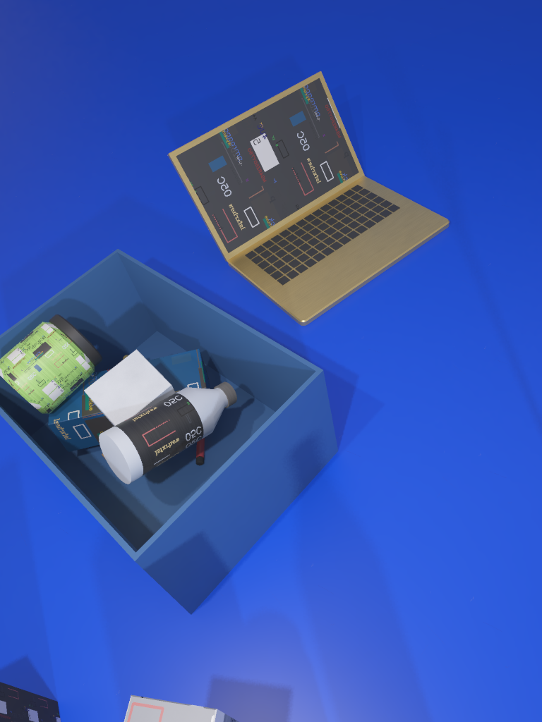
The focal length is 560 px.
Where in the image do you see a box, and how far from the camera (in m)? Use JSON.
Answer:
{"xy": [129, 388], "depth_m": 0.655}

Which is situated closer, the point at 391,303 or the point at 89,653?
the point at 89,653

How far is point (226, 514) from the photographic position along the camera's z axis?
576 mm

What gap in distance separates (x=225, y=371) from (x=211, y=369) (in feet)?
0.138

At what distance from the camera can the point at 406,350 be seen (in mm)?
798

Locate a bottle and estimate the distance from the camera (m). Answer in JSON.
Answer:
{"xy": [164, 430], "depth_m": 0.609}

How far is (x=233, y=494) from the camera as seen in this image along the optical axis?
0.569 meters

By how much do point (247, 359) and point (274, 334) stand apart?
0.165 m

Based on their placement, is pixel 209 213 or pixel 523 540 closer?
pixel 523 540

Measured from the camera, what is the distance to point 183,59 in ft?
5.267

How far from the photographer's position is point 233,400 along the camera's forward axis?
2.256ft

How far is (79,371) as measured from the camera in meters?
0.691

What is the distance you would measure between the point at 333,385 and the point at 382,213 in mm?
370

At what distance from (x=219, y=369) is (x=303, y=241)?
0.300 meters

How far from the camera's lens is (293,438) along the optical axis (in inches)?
24.02

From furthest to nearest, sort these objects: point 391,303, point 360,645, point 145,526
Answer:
point 391,303, point 145,526, point 360,645

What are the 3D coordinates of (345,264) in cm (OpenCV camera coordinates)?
(12.2, -15.9, 91.8)

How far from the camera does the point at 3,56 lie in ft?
6.252

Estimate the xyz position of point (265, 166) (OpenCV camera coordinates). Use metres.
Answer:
(-0.011, -0.342, 0.980)
